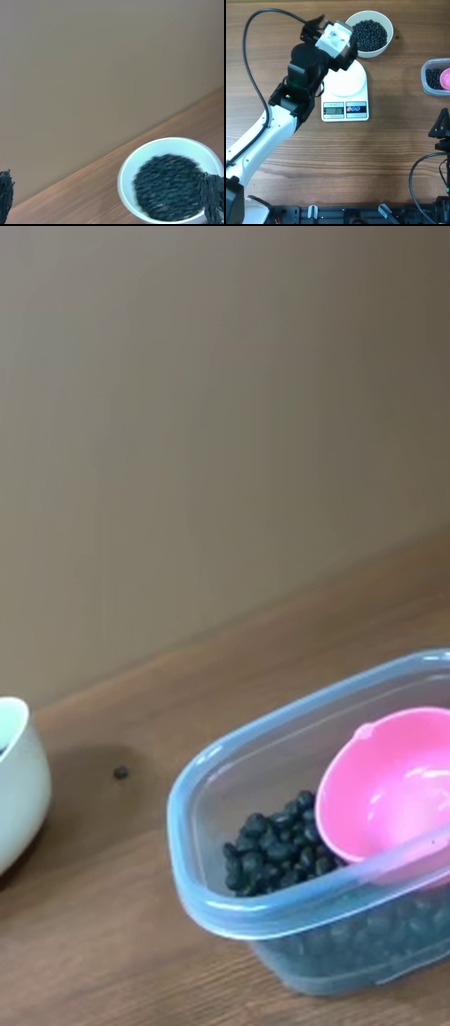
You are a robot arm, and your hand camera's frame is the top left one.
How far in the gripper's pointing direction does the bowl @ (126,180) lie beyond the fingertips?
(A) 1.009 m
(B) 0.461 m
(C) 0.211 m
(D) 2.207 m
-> (C)
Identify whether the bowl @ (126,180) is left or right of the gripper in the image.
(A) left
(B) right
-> (B)
